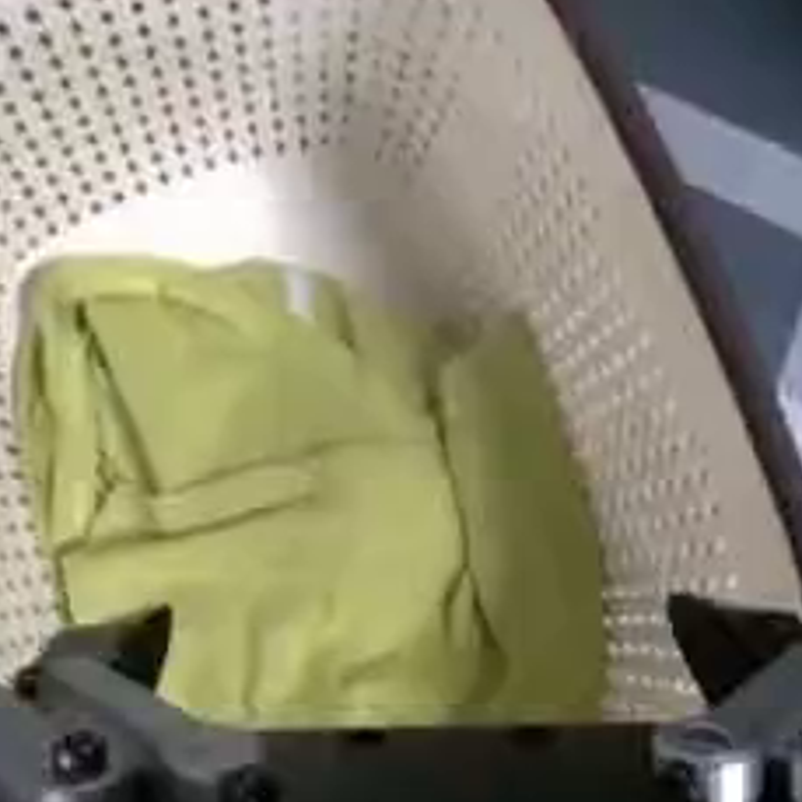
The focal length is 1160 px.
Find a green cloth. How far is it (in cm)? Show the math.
Location: (292, 488)
Endpoints: (29, 490), (586, 490)
Span in pixels = 586 - 29 = 557 px
Real span ≈ 26.8 cm
Distance = focal length · real span / span in pixels = 1160 · 26.8 / 557 = 55.8 cm
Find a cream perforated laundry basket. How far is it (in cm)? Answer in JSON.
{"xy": [278, 89], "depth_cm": 56.0}
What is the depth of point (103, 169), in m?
0.571
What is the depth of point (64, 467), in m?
0.560
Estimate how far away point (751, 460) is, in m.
0.371
